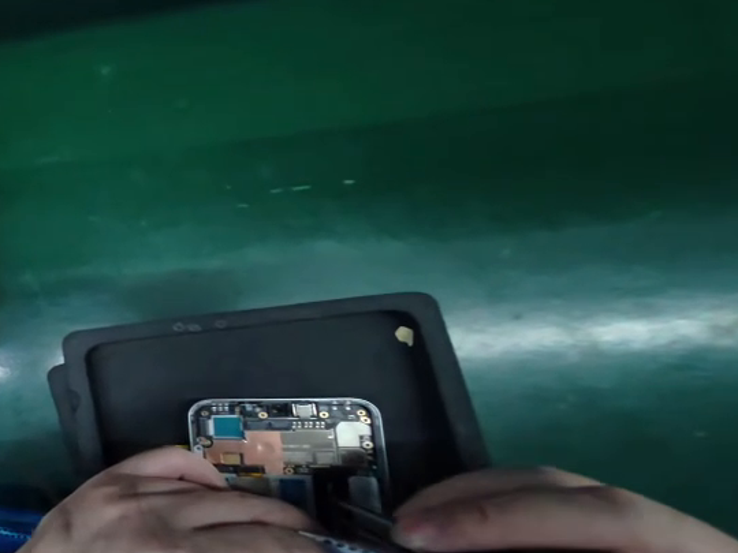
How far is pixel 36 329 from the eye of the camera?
188 mm

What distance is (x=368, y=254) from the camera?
0.265 metres

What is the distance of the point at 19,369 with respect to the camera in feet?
0.587

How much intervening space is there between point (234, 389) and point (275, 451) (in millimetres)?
37

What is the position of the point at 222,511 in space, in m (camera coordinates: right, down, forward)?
(-0.037, 0.103, 0.138)

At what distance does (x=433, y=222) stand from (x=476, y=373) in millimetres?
100

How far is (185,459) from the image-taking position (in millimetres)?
161

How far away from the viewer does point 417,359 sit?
0.743ft

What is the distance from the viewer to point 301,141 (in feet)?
0.892

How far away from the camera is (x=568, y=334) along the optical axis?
292 mm

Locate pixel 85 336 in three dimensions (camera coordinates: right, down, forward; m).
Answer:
(-0.106, 0.032, 0.164)

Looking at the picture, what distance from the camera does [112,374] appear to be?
173 mm

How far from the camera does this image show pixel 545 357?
285 millimetres

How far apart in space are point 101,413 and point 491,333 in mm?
193

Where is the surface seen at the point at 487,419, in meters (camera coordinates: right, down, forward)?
(0.051, 0.091, 0.266)
